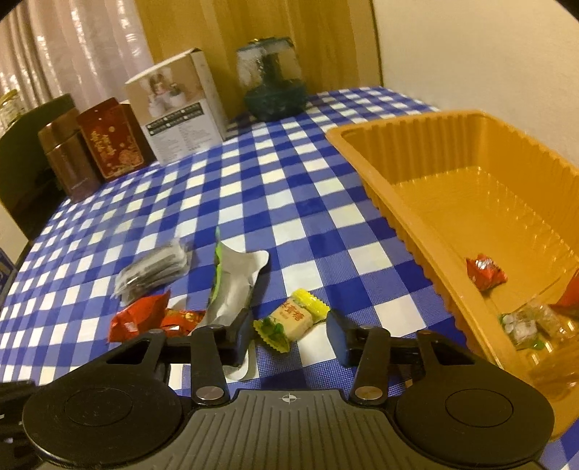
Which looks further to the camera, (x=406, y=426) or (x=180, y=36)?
(x=180, y=36)

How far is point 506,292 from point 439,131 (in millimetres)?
181

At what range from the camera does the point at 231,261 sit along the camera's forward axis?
20.5 centimetres

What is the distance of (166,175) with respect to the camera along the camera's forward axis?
41.9 cm

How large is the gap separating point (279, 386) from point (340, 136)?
20.2cm

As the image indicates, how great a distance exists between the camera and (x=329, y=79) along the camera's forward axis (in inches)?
21.42

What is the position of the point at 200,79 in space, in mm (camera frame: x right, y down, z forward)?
(-148, -286, 371)

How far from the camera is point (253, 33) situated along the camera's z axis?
17.16 inches

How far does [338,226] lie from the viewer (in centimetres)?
23.9

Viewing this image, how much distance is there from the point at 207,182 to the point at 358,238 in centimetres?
23.5

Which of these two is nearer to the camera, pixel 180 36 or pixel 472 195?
pixel 472 195

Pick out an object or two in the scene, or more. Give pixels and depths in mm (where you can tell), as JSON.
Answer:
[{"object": "orange tray", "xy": [366, 159]}, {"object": "yellow-green candy", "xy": [291, 320], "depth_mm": 168}, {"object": "wall", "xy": [470, 54], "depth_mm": 267}]

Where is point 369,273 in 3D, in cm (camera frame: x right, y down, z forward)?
(6.0, 1.7, 19.5)

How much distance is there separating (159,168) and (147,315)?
372mm

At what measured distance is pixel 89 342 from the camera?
0.652 ft

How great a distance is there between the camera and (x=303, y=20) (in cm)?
43.1

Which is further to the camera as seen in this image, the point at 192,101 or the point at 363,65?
the point at 363,65

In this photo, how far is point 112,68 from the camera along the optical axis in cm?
94.3
